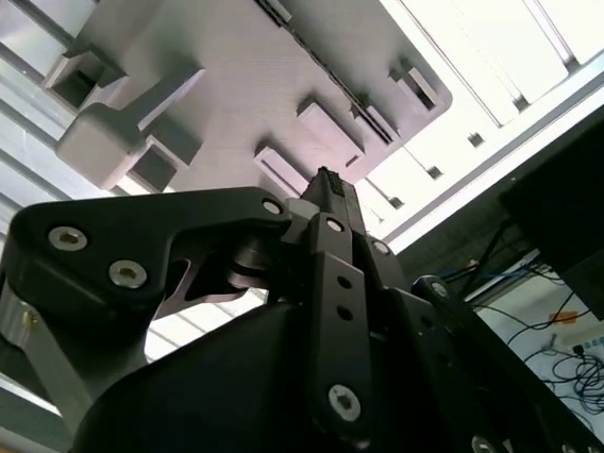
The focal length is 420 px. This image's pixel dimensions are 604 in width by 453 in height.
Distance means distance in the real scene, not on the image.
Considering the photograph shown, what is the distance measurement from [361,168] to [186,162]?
0.433 ft

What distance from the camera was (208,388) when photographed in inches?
2.60

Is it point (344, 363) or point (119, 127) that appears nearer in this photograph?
point (344, 363)

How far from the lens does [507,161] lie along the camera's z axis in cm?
33.1

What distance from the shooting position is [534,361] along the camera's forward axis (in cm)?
144.6

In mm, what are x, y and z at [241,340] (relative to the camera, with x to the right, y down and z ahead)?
(-11, 21, 78)

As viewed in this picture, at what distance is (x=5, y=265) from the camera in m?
0.07

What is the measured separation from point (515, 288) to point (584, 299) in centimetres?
25.5

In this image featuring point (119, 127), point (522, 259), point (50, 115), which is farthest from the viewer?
point (522, 259)

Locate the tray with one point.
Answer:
(230,78)

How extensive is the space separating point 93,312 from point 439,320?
7.4cm

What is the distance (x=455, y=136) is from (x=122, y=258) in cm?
29.8

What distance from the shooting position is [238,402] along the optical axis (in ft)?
0.22

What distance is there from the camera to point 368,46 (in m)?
0.28

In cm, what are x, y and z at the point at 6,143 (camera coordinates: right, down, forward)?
(-23.8, -6.7, 33.6)

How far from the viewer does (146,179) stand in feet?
1.00

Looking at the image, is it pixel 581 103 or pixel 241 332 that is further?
pixel 581 103

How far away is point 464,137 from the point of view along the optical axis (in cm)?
32.4
